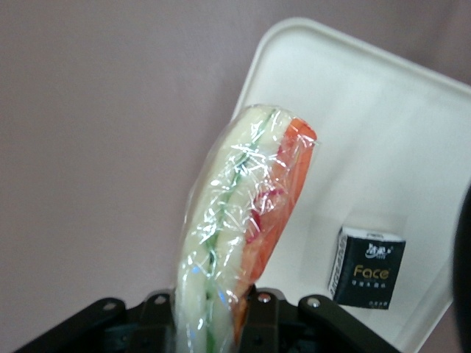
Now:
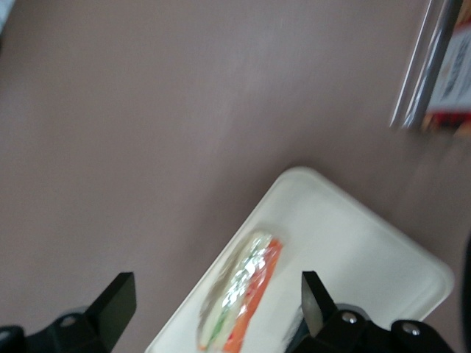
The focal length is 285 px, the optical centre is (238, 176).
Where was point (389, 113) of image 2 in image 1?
out of view
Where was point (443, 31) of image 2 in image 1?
out of view
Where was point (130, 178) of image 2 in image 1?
[55, 111]
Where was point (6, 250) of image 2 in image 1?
out of view
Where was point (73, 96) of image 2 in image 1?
out of view
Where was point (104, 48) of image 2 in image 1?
out of view
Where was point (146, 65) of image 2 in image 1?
out of view
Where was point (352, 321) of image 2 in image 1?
on the gripper
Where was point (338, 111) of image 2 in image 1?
out of view
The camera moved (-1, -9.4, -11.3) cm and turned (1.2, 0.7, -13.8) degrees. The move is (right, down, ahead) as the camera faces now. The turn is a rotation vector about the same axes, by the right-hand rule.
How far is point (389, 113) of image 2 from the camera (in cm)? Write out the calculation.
Same point in image 1: out of view, so can't triangulate
Estimated depth ≈ 32.7 cm
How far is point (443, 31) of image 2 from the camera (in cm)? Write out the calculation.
Same point in image 1: out of view, so can't triangulate
Estimated depth ≈ 29.6 cm
